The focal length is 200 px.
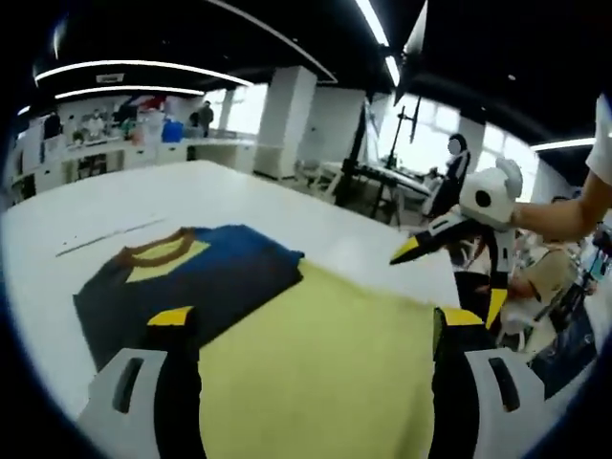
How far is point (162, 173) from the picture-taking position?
608 millimetres

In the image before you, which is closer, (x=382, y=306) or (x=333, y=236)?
(x=382, y=306)

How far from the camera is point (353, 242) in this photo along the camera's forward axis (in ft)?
1.419

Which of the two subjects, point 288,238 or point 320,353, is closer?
point 320,353

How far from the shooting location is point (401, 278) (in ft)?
1.099

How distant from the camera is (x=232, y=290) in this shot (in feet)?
0.732

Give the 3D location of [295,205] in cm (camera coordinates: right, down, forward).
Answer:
(-5.4, -5.5, 58.0)

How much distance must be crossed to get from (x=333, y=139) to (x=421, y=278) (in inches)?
181.96

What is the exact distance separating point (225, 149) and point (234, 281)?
2952 mm

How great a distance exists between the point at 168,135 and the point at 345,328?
259.6cm

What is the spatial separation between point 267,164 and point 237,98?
272.7 centimetres

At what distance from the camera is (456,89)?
2578 mm

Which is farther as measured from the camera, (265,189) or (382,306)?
(265,189)

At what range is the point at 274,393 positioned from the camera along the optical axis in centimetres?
12.3

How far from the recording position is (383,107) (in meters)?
3.864

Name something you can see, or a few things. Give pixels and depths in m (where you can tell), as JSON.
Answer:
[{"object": "yellow template sheet", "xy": [320, 359], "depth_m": 0.167}, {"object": "thin strip", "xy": [105, 235]}, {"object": "folded garment", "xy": [196, 279], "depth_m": 0.218}]

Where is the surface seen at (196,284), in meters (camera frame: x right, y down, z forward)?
(-0.145, 0.074, 0.211)

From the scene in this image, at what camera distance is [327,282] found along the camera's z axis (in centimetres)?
28.5
